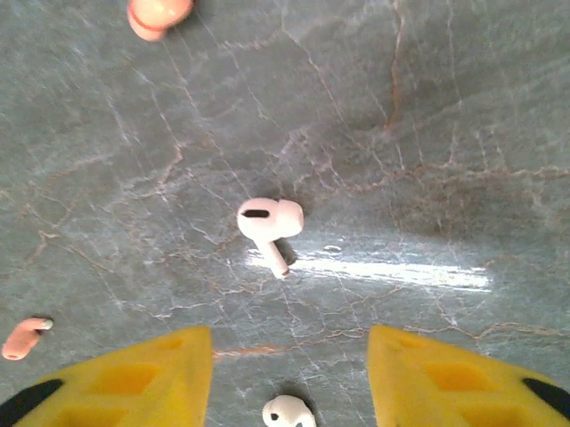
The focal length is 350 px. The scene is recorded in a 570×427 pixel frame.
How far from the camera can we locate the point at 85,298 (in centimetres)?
19.0

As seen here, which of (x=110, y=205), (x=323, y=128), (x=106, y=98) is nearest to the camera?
(x=323, y=128)

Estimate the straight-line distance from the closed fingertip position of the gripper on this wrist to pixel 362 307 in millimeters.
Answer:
48

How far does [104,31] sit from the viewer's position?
12.3cm

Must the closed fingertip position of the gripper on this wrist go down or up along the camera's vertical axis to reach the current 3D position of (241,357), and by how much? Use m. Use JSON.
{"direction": "down", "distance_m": 0.035}

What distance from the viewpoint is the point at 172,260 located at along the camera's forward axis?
156 mm

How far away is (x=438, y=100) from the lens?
0.098 metres

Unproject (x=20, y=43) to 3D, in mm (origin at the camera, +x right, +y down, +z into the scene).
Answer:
(-107, -67, 138)

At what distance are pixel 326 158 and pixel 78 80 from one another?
0.337 ft

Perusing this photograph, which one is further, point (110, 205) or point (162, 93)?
point (110, 205)

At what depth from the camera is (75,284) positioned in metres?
0.188

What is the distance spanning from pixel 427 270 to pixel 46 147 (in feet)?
0.551

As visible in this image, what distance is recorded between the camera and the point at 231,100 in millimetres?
118

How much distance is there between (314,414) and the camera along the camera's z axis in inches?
6.50

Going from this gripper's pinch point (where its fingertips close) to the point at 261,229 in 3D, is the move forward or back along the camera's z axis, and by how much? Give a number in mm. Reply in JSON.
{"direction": "forward", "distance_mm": 23}

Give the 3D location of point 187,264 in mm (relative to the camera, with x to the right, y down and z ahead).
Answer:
(-45, 24, 154)

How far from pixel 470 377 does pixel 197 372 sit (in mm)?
58

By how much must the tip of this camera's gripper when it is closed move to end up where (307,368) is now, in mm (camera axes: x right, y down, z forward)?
(8, 35, 61)

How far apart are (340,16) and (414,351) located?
89 millimetres

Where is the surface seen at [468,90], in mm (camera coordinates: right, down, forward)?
(49, -33, 94)

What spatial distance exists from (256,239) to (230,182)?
0.025m

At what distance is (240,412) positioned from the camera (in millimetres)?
183

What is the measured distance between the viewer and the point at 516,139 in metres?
0.095

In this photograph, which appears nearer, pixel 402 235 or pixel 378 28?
pixel 378 28

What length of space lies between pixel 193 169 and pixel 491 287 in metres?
0.113

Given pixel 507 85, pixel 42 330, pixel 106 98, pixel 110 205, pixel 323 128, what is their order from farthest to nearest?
1. pixel 42 330
2. pixel 110 205
3. pixel 106 98
4. pixel 323 128
5. pixel 507 85

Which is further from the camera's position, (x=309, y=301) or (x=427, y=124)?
(x=309, y=301)
